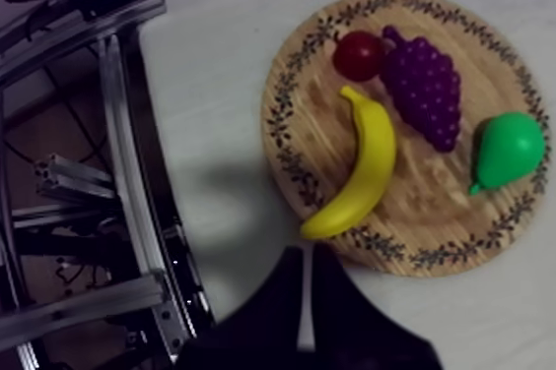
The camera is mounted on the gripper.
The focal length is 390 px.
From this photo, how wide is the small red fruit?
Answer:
4.5 cm
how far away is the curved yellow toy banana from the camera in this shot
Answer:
31.4 cm
